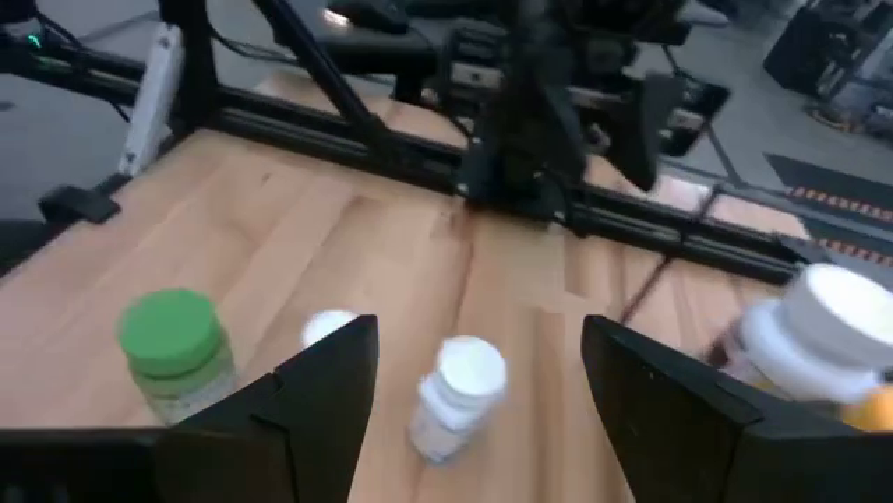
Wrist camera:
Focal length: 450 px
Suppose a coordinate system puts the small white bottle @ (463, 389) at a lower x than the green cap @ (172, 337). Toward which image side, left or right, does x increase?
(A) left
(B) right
A
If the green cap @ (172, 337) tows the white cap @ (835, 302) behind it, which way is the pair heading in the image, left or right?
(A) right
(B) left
B
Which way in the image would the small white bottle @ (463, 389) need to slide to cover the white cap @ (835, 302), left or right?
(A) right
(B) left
A
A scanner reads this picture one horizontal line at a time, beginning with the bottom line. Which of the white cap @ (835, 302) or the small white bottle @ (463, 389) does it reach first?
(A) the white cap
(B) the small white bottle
B
